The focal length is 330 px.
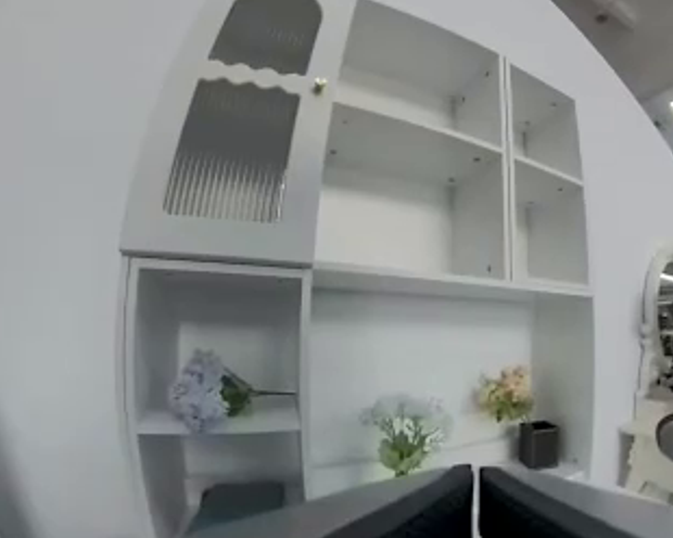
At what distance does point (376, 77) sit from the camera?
3.035ft

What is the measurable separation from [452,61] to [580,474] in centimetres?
120.9

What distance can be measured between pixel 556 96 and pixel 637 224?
851 mm

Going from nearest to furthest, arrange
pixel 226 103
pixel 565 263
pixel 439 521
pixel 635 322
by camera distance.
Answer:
pixel 439 521 < pixel 226 103 < pixel 565 263 < pixel 635 322

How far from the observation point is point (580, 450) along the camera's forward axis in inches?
24.44

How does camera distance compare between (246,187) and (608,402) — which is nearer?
(246,187)

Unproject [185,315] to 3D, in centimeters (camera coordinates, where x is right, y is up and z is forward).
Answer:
(-33.2, -9.4, 74.8)

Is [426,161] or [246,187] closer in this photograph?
[246,187]

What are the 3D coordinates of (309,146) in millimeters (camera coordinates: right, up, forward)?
(-54, 210, 586)

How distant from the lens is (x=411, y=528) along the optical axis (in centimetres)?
6.0

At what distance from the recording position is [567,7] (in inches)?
126.56

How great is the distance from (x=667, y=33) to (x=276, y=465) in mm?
6055

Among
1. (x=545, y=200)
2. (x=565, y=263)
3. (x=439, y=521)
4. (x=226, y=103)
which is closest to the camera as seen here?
(x=439, y=521)

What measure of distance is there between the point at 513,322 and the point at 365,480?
61.9 cm

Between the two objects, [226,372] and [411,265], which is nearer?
[226,372]

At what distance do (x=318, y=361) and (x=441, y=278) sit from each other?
36.0 cm

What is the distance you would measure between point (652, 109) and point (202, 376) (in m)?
6.024

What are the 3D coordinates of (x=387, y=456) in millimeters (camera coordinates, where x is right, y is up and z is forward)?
(71, -337, 540)

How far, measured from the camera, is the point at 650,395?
0.881m

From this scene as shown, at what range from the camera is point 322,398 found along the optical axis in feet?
2.504

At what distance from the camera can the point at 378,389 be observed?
0.787m

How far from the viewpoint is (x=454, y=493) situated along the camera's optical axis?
79 mm

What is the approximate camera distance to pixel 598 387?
61.5 cm
